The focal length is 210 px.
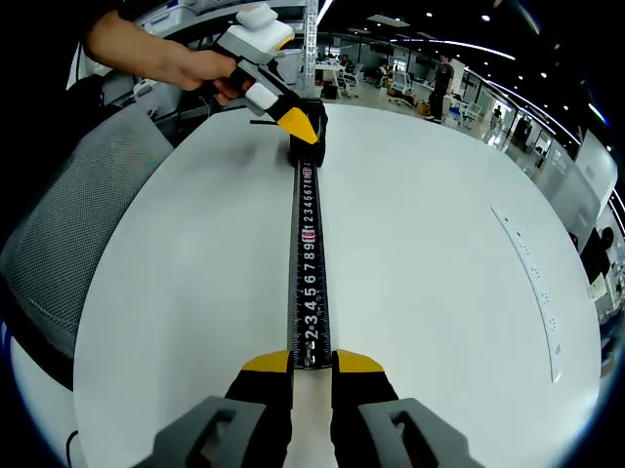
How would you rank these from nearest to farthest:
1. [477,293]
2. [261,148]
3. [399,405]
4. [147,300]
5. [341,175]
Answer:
[399,405]
[147,300]
[477,293]
[341,175]
[261,148]

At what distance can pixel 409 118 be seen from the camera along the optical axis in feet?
1.501

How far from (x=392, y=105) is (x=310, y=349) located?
400.7 cm

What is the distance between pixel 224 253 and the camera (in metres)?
0.175

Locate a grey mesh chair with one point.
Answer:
[69,243]

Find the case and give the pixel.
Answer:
(318, 144)

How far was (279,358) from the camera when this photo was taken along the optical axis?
89 millimetres

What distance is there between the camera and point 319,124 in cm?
22.0

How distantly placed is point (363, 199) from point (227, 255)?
15.7 centimetres

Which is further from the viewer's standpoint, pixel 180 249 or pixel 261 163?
pixel 261 163

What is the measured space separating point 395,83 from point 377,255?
14.962 feet

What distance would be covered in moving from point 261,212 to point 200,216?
7.0cm

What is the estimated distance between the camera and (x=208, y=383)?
0.363ft

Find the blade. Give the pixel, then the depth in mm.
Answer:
[308, 263], 149 mm

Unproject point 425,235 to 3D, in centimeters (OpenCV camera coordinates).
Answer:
(11.9, -1.4, 20.0)

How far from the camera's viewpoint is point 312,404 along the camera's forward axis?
0.110 metres

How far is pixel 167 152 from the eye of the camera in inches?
12.66

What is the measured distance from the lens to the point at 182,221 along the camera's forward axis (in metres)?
0.196

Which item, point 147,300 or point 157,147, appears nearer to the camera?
point 147,300

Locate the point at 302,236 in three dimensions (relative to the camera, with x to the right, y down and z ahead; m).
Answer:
(-0.010, -0.010, 0.167)
